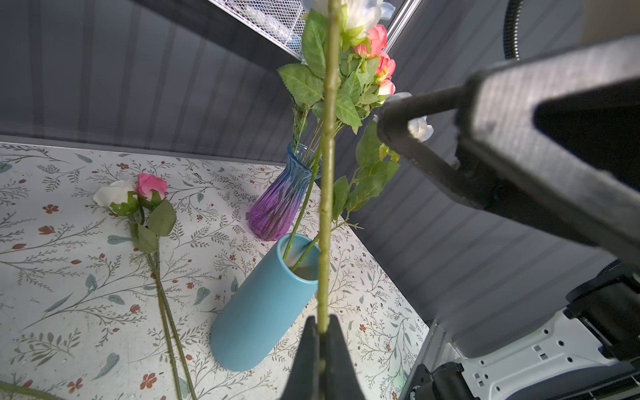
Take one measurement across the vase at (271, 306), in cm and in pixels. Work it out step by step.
Actual size ≈ 8.2 cm
Edges: (242, 283), (292, 323)
Size in the image = √((292 - 242)² + (323 - 283)²) = 64 px
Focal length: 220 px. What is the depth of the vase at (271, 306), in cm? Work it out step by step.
Distance = focal length × actual size / size in the image = 220 × 8.2 / 64 = 28.2 cm
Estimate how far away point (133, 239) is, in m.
0.37
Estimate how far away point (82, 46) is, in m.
0.39
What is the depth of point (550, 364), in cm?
32.4
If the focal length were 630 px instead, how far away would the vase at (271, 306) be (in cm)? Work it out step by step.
Distance = focal length × actual size / size in the image = 630 × 8.2 / 64 = 80.7 cm
